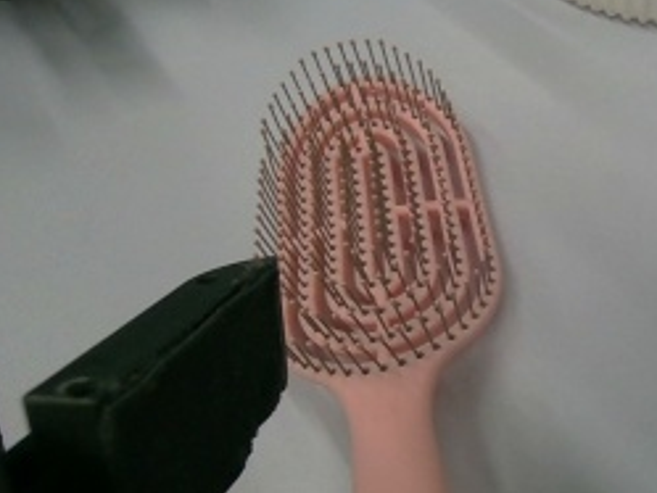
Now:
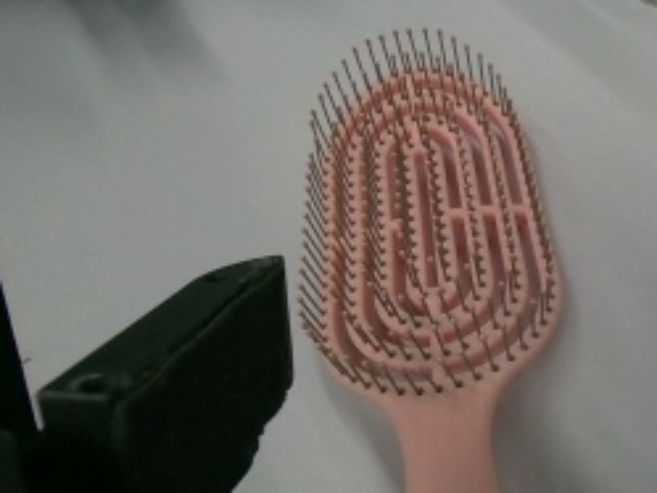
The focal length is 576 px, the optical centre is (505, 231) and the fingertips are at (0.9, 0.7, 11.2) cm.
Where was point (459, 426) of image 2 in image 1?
[402, 400]
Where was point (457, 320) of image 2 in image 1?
[401, 306]
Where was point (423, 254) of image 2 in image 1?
[370, 248]
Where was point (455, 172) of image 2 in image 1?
[400, 172]
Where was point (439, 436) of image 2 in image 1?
[383, 410]
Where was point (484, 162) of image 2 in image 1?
[427, 161]
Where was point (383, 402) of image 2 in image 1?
[332, 383]
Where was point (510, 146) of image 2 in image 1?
[453, 146]
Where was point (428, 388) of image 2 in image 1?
[373, 368]
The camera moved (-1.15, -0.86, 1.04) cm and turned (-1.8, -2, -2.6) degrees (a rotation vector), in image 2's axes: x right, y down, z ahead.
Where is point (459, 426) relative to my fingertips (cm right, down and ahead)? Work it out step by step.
In image 1: (402, 400)
Lens distortion: small
Corrected for the turn = (402, 400) rotated by (1.8, 2, 2.6) degrees = (416, 375)
Parallax in y = 375 - 426 = -51 px
Pixels from centre = 375 - 231 = 144 px
Depth = (focal length * move down - pixels from centre * move ahead) / parallax = (576 * (-0.86) - 144 * 1.04) / (-51) = (-495.36 - 149.76) / (-51) = -645.12 / (-51) = 12.6 cm
Right of the camera = (x - centre x) * depth / focal length = (459 - 505) * 12.6 / 576 = -1.0 cm
Down from the camera = (y - centre y) * depth / focal length = (426 - 231) * 12.6 / 576 = 4.3 cm
Offset = (right, down, depth) - fingertips = (-1.0, 4.3, 12.6) - (0.9, 0.7, 11.2) = (-1.9, 3.6, 1.4) cm
If I closed now, would that point be between the fingertips? no
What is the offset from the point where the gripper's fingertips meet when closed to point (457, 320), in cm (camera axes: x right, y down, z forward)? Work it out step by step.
In image 1: (401, 306)
Lens distortion: small
Corrected for the turn = (401, 306) rotated by (1.8, 2, 2.6) degrees = (419, 283)
Parallax in x = 419 - 457 = -38 px
Pixels from centre = 419 - 505 = -86 px
Depth = (focal length * move right - pixels from centre * move ahead) / parallax = (576 * (-1.15) - (-86) * 1.04) / (-38) = (-662.4 - (-89.44)) / (-38) = -572.96 / (-38) = 15.1 cm
Right of the camera = (x - centre x) * depth / focal length = (457 - 505) * 15.1 / 576 = -1.3 cm
Down from the camera = (y - centre y) * depth / focal length = (320 - 231) * 15.1 / 576 = 2.3 cm
Offset = (right, down, depth) - fingertips = (-1.3, 2.3, 15.1) - (0.9, 0.7, 11.2) = (-2.2, 1.6, 3.9) cm
If I closed now, would that point be between the fingertips? no
